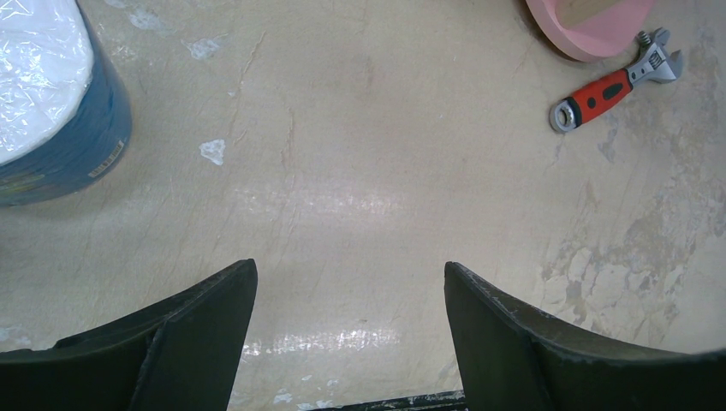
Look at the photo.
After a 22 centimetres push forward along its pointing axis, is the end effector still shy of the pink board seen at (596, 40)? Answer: Yes
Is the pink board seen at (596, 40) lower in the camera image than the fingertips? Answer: No
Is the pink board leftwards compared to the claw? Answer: No
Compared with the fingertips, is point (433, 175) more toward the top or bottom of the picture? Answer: Top
